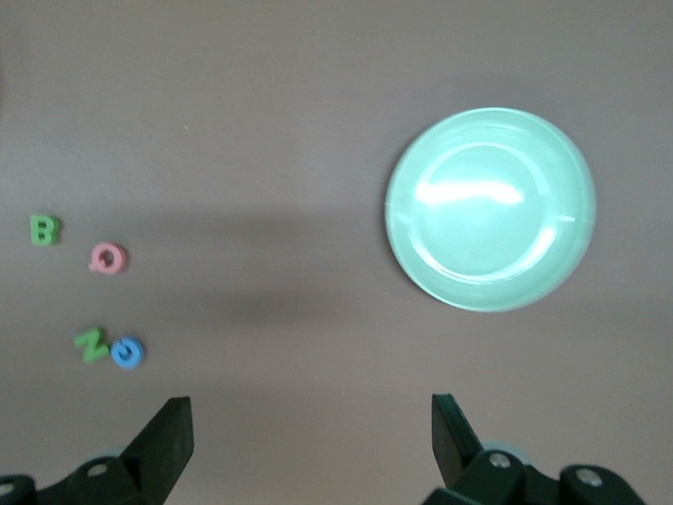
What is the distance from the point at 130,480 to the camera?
102 mm

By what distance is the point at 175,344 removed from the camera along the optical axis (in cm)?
44.4

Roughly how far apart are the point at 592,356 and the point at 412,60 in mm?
362

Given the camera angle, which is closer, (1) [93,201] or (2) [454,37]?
(2) [454,37]

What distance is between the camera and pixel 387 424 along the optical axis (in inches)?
17.61

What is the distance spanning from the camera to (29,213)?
43.1 centimetres

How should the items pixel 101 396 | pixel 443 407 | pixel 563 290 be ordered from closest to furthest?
pixel 443 407
pixel 563 290
pixel 101 396

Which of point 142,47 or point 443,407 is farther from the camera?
point 142,47

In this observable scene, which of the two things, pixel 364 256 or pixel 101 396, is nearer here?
pixel 364 256

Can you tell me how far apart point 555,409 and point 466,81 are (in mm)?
360

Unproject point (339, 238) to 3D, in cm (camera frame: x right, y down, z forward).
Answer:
(0.0, -1.7, 42.5)

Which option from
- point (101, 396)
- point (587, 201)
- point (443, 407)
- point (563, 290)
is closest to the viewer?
point (443, 407)

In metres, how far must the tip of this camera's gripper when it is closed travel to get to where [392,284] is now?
0.275

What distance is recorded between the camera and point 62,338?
0.447 metres

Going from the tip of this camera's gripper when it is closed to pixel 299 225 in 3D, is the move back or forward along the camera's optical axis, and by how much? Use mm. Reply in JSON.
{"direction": "forward", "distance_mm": 260}

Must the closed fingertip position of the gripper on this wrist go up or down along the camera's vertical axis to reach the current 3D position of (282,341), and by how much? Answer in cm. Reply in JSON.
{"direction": "down", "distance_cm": 3.4}

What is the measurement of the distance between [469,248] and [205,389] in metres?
0.323

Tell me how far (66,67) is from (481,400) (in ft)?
1.826

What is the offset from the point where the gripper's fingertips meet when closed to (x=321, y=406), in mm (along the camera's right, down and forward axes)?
(-9, 108, 283)

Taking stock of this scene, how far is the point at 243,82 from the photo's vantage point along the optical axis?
0.408m

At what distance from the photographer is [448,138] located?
15.61 inches

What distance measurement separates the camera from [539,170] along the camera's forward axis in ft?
1.316

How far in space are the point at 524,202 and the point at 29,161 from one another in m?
0.514

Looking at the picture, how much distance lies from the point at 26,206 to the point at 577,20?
1.948ft

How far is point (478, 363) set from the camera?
1.431 feet

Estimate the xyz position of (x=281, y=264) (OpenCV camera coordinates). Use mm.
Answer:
(-61, 11, 430)

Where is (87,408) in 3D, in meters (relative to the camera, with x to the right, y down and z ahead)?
(-0.284, 0.175, 0.455)
